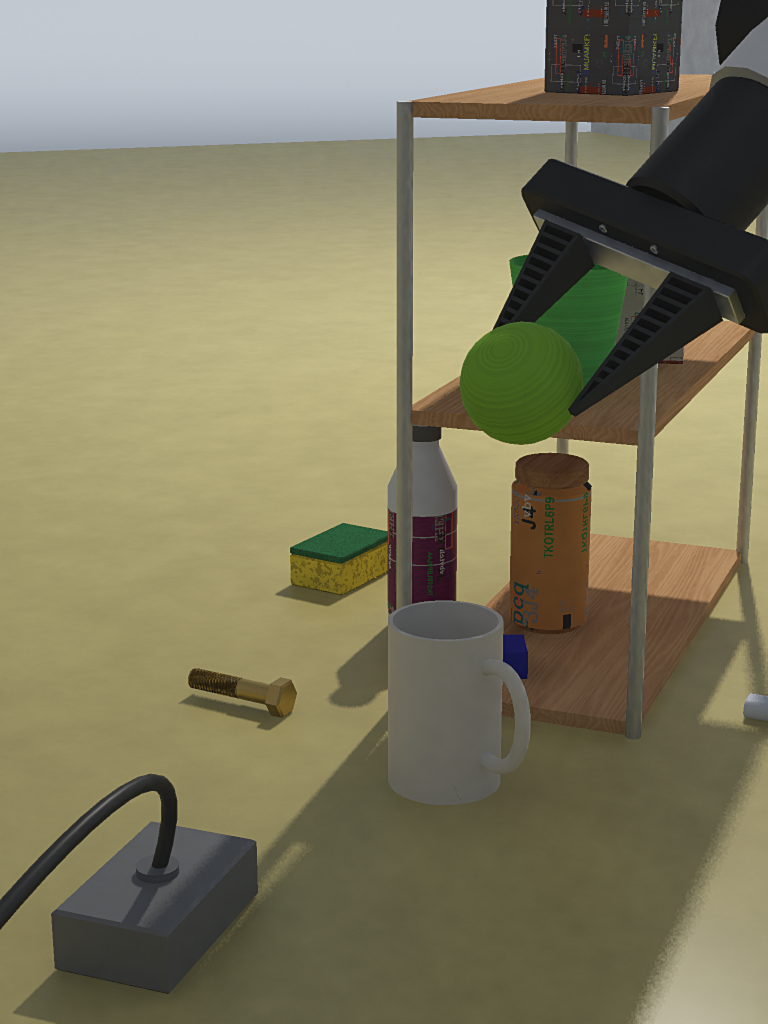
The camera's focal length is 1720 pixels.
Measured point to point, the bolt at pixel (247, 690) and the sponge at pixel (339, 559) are 26cm apart.
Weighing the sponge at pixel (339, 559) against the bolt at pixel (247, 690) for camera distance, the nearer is the bolt.
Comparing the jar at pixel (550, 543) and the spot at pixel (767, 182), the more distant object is the jar at pixel (550, 543).
